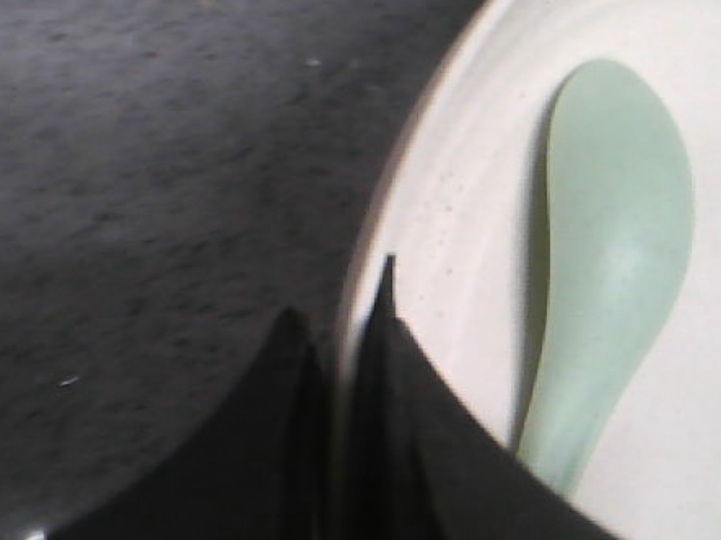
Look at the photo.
### Estimate the real-world distance between the point at (x=596, y=535) and the point at (x=329, y=202).
Approx. 18.6 cm.

### How far is the point at (x=596, y=535) from where the picture was taken?
Approx. 7.0 cm.

### Distance from camera to the point at (x=589, y=397): does it exceed 7.2 cm? Write 1 for yes and 0 for no.
1

### What's the camera depth reading for the point at (x=261, y=514)?
Approx. 6.9 cm.

### how far the point at (x=412, y=41) from the point at (x=0, y=197)
Approx. 14.7 cm.

### Estimate depth: the point at (x=38, y=173).
Approx. 20.4 cm.

